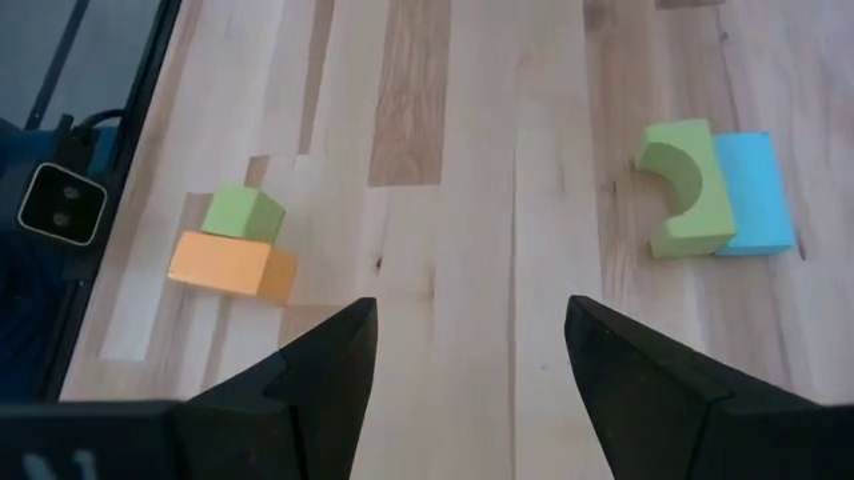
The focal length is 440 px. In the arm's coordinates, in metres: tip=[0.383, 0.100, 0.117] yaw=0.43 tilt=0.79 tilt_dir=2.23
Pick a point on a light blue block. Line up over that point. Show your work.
Light blue block: pixel (763, 238)
Where the gripper would land: (506, 374)
Offset right in the image: about 0.124 m
Offset up in the image: about 0.057 m
Image right, in the arm's axes = (cos(yaw), sin(yaw)) = (cos(0.43), sin(0.43)) = (0.909, 0.417)
Image up, in the arm's axes = (-sin(yaw), cos(yaw)) = (-0.417, 0.909)
Move = offset right * image right + offset up * image up = 0.124 * (0.909, 0.417) + 0.057 * (-0.417, 0.909) = (0.089, 0.104) m
Goal = tip + move = (0.383, 0.100) + (0.089, 0.104) = (0.472, 0.204) m
Length of the move = sqrt(0.089^2 + 0.104^2) = 0.137 m
Already lined up (within 0.02 m)? 0.137 >= 0.02, so no
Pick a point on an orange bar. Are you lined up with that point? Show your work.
Orange bar: pixel (232, 266)
Where the gripper would land: (506, 374)
Offset right in the image: about -0.141 m
Offset up in the image: about 0.056 m
Image right, in the arm's axes = (cos(yaw), sin(yaw)) = (cos(0.43), sin(0.43)) = (0.909, 0.417)
Image up, in the arm's axes = (-sin(yaw), cos(yaw)) = (-0.417, 0.909)
Move = offset right * image right + offset up * image up = -0.141 * (0.909, 0.417) + 0.056 * (-0.417, 0.909) = (-0.152, -0.008) m
Goal = tip + move = (0.383, 0.100) + (-0.152, -0.008) = (0.231, 0.092) m
Length of the move = sqrt((-0.152)^2 + (-0.008)^2) = 0.152 m
Lined up (within 0.02 m)? 0.152 >= 0.02, so no
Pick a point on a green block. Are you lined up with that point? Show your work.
Green block: pixel (681, 158)
Where the gripper would land: (506, 374)
Offset right in the image: about 0.093 m
Offset up in the image: about 0.096 m
Image right, in the arm's axes = (cos(yaw), sin(yaw)) = (cos(0.43), sin(0.43)) = (0.909, 0.417)
Image up, in the arm's axes = (-sin(yaw), cos(yaw)) = (-0.417, 0.909)
Move = offset right * image right + offset up * image up = 0.093 * (0.909, 0.417) + 0.096 * (-0.417, 0.909) = (0.045, 0.126) m
Goal = tip + move = (0.383, 0.100) + (0.045, 0.126) = (0.428, 0.226) m
Length of the move = sqrt(0.045^2 + 0.126^2) = 0.134 m
Lined up (within 0.02 m)? 0.134 >= 0.02, so no
